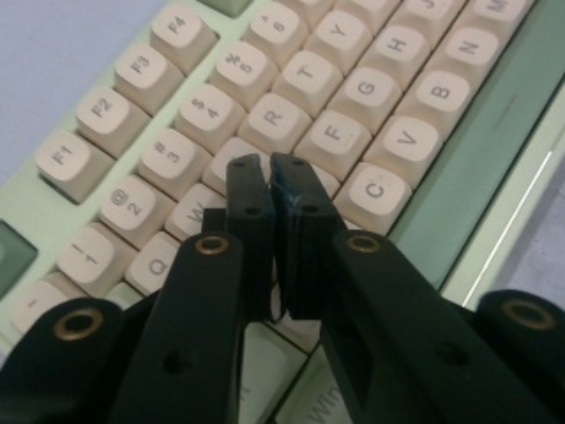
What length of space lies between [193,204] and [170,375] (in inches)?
2.62

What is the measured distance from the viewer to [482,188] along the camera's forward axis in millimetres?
110

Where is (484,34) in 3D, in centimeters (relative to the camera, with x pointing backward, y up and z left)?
(-12.4, 5.5, -6.2)

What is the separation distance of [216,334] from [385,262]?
3.5cm

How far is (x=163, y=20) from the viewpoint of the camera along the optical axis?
0.410 ft

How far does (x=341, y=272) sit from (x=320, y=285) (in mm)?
13

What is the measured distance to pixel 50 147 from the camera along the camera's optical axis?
0.111 meters

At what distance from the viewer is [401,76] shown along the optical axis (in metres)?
0.124

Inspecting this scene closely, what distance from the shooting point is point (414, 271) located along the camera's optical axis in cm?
7.2

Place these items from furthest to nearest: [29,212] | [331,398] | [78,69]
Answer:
[78,69] → [29,212] → [331,398]

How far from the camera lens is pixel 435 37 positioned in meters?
0.129

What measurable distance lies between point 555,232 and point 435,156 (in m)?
0.051

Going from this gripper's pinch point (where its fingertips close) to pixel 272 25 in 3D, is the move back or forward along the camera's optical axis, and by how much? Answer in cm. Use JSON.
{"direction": "forward", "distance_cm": 1.8}

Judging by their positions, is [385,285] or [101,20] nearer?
[385,285]

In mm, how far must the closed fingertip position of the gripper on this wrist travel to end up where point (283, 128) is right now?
24

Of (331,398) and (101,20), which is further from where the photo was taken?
(101,20)

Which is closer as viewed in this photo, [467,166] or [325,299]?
[325,299]

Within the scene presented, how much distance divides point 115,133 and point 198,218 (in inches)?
1.54

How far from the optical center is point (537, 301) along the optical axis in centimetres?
6.9

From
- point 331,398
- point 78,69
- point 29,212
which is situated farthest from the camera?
point 78,69

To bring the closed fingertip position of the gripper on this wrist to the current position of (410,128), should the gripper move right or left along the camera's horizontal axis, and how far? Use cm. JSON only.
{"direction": "right", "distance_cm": 4.3}

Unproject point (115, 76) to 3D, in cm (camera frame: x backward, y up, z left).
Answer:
(-12.0, 4.4, 5.5)

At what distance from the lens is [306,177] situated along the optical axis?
0.095m

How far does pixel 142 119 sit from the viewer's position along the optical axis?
4.77 inches

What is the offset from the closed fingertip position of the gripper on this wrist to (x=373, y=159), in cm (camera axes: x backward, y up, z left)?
(-0.8, 1.1, -3.2)

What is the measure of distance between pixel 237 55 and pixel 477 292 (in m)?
0.099

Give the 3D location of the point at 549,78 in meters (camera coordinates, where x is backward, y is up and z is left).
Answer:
(-0.120, 0.039, -0.078)
